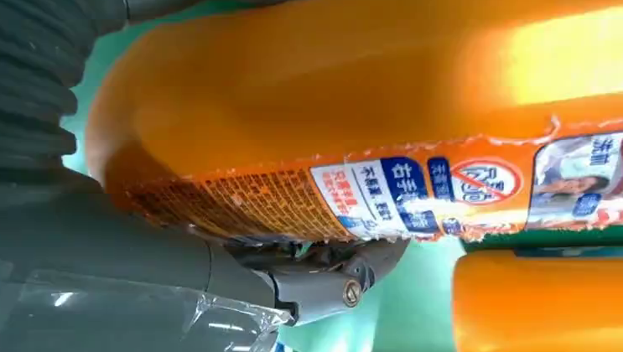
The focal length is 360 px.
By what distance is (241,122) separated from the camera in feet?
0.31

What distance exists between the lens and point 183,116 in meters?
0.10

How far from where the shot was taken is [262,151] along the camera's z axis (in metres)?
0.09

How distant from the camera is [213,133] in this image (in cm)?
9.6

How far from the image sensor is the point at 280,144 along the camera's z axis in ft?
0.30

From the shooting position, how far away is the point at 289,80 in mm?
87

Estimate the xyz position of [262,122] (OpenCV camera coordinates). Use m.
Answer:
(-0.012, -0.014, 0.092)

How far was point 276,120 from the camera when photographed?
91 mm

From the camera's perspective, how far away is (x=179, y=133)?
98 millimetres

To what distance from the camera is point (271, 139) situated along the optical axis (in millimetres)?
92
